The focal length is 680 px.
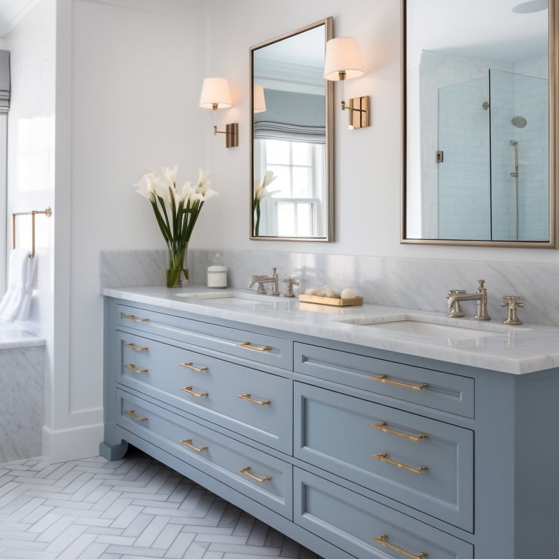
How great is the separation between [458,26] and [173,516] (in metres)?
2.24

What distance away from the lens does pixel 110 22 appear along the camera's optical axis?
366cm

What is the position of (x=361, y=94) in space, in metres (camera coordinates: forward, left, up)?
(2.92, -0.35, 0.78)

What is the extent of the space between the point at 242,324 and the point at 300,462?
571 millimetres

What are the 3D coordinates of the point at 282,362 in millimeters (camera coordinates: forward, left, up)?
(2424, -9, -295)

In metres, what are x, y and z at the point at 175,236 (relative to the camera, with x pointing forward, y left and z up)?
(3.71, 0.57, 0.23)

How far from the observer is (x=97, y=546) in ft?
8.44

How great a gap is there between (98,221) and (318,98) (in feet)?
4.51

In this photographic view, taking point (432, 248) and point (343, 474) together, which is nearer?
point (343, 474)

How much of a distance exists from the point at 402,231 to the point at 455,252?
254 millimetres

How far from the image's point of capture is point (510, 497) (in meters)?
1.68

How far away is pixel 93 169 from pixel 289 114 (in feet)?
3.65

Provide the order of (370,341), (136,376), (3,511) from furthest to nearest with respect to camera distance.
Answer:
(136,376)
(3,511)
(370,341)

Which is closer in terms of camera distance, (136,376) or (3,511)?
(3,511)

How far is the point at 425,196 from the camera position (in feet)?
8.67

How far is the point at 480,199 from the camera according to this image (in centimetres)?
244

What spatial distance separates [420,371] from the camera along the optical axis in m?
1.91

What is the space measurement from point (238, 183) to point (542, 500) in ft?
7.94

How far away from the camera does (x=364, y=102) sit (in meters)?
2.89

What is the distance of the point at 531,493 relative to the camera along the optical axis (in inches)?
67.7

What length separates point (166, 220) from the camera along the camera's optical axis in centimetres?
367

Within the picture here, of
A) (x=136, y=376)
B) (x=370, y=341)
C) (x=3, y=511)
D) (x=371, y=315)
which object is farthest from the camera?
(x=136, y=376)
